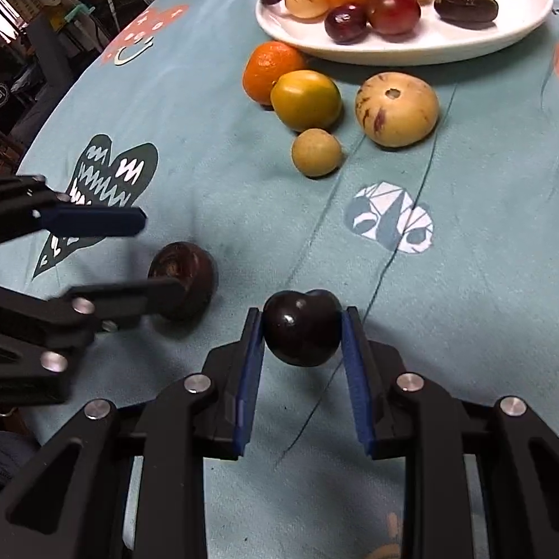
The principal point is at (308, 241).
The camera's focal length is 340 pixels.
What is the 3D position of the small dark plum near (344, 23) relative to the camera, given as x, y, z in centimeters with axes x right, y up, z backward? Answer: (2.8, 14.7, -21.1)
